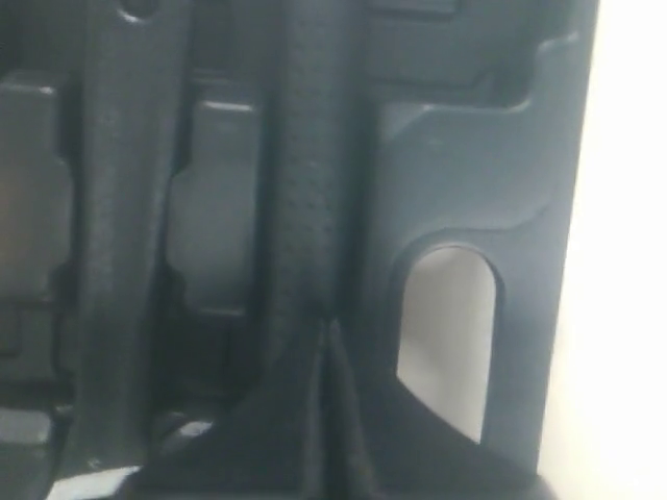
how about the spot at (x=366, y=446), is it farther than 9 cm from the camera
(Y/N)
N
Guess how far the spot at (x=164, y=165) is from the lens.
12 cm
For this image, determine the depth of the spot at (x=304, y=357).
9 cm
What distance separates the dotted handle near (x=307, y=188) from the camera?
12 cm
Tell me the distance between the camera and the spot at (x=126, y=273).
12 cm
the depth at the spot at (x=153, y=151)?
12 cm
